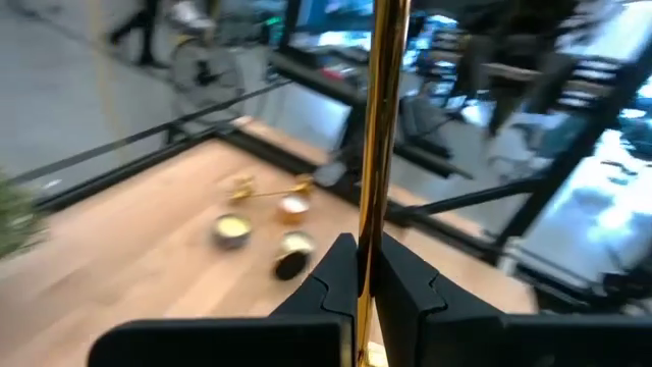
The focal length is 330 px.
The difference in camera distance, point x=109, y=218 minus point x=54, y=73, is -1960 mm.
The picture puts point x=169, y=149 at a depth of 723 mm.
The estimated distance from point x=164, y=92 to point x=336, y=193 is 2637 mm.
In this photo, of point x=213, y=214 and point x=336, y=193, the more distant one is point x=336, y=193.
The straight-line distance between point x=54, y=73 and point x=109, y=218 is 2776 mm.
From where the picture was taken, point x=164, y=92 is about 2839 mm away.
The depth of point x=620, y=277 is 654 mm.
